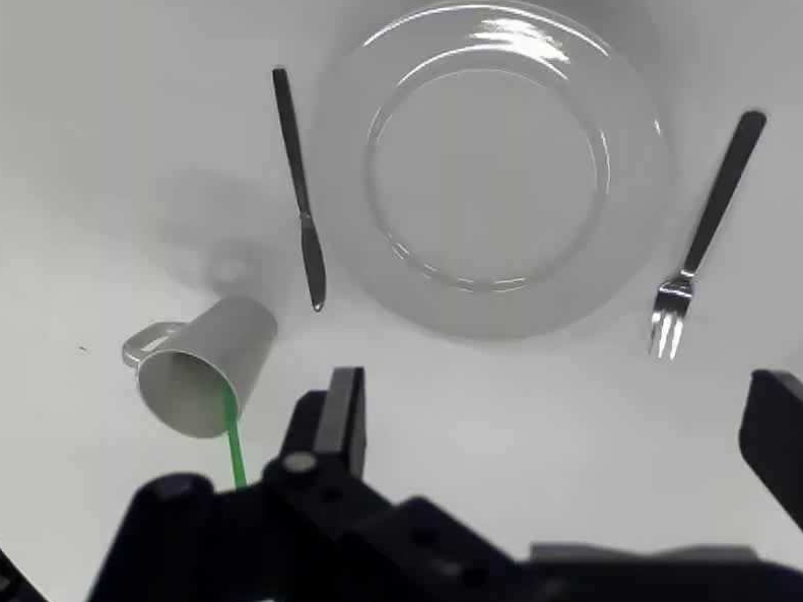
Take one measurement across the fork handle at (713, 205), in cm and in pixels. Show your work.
True span ≈ 12.0 cm
Edges: (684, 272), (757, 111)
Span in pixels = √((757 − 684)² + (272 − 111)²) = 177 px
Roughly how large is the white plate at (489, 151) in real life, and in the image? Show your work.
True span ≈ 25.1 cm
Edges: (312, 182), (667, 155)
Span in pixels = √((667 − 312)² + (182 − 155)²) = 356 px
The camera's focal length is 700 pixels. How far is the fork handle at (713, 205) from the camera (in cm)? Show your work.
Depth = focal length × true span / span in pixels = 700 × 12.0 / 177 = 47.5 cm
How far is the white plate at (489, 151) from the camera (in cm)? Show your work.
Depth = focal length × true span / span in pixels = 700 × 25.1 / 356 = 49.4 cm
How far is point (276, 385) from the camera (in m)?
0.660
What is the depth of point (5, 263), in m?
0.654
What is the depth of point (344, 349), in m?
0.622
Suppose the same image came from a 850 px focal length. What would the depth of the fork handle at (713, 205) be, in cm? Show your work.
Depth = focal length × true span / span in pixels = 850 × 12.0 / 177 = 57.6 cm
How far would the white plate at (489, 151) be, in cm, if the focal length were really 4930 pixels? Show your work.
Depth = focal length × true span / span in pixels = 4930 × 25.1 / 356 = 347.6 cm
